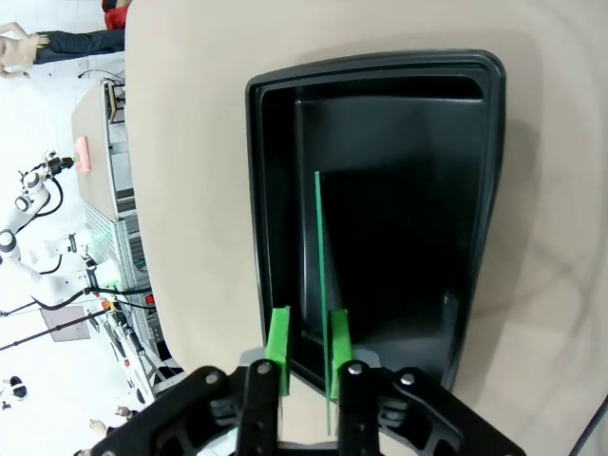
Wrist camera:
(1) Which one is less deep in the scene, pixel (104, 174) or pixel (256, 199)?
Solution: Pixel (256, 199).
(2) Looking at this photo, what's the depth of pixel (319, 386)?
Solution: 201 mm.
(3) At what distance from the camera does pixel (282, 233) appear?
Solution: 213 mm.
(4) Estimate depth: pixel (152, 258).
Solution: 481 mm.
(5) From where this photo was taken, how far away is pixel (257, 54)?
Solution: 209 mm.
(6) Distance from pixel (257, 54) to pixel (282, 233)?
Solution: 124 mm.
